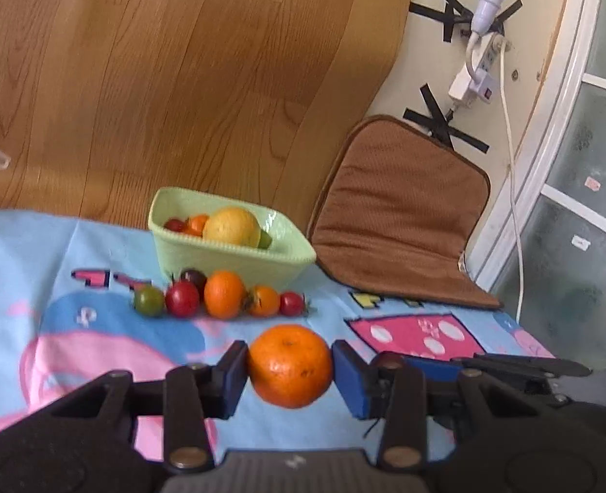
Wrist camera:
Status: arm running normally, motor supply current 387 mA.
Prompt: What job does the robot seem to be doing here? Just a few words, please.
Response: Picking up fruit

Prompt: Checking: how far is pixel [433, 230] from my camera right now? Tell me briefly.
Response: About 66 cm.

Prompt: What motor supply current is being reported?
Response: The reported motor supply current is 387 mA.

Prompt: At what distance from the camera does pixel [462, 130] appear? Tell me briefly.
Response: 60 cm or so.

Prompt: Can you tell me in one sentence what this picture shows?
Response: A black gripper holds a round orange fruit above a colourful cloth, with a light green bowl, some small fruits or tomatoes and a brown padded object behind it.

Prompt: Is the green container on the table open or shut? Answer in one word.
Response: Open

Prompt: Let me know the depth of the orange at [290, 365]. Tell me briefly.
Response: 13 cm or so.

Prompt: What's the as-the-crow-flies distance from the orange at [290, 365] to pixel [400, 111]? Tell me briefly.
Response: Estimated: 51 cm.

